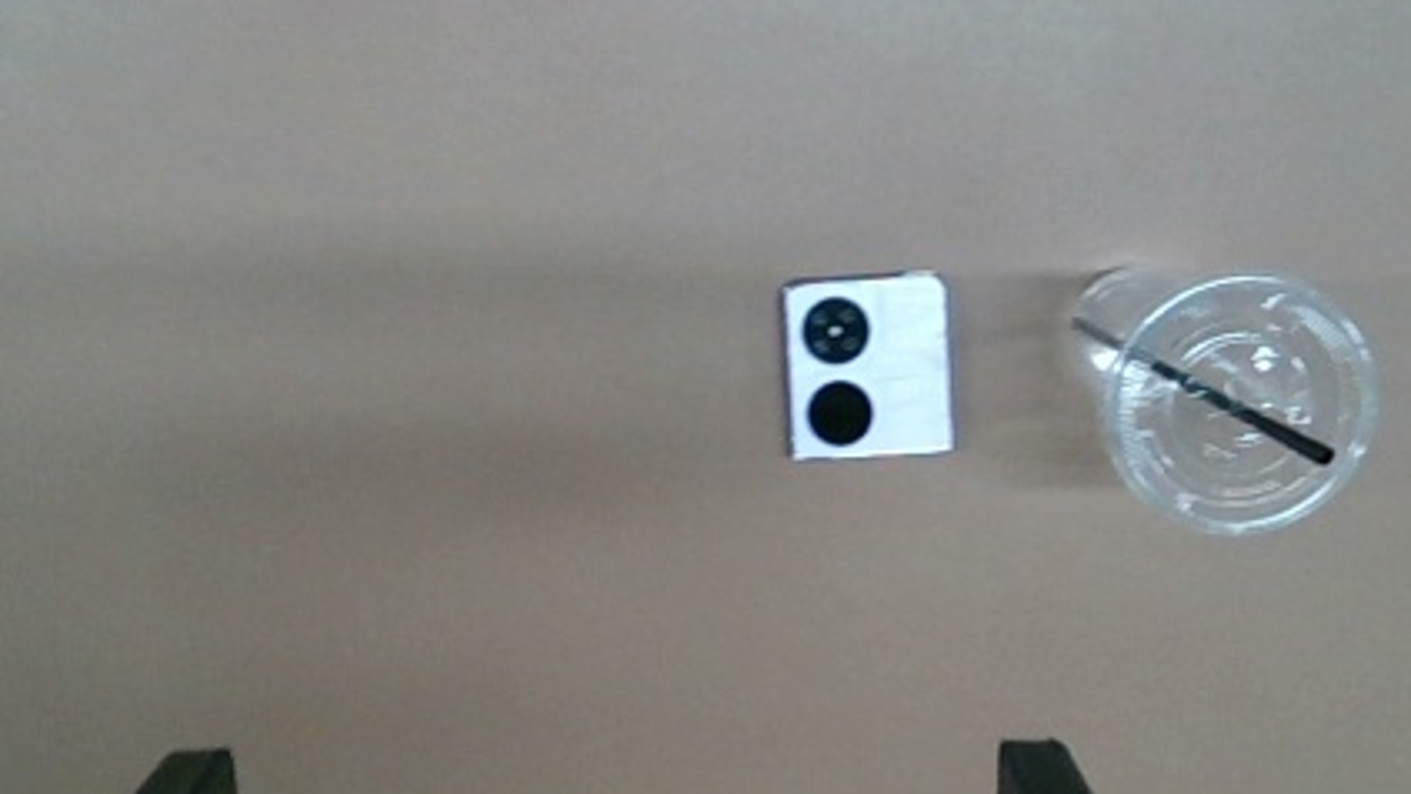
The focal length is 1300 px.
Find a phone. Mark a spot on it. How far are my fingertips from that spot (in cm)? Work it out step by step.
Where the fingertips would meet: pixel (620, 765), depth ≈ 16.4 cm
Phone: pixel (868, 368), depth ≈ 60.1 cm
Forward = object depth − fingertip depth = 60.1 − 16.4 = 43.7 cm
Right of the fingertips ≈ 8.7 cm
Down from the fingertips ≈ -2.6 cm
Total distance = √(forward² + right² + down²) = √(43.7² + 8.7² + (-2.6)²) = 44.6 cm
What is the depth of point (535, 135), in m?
0.601
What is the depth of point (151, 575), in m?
0.643
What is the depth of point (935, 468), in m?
0.621
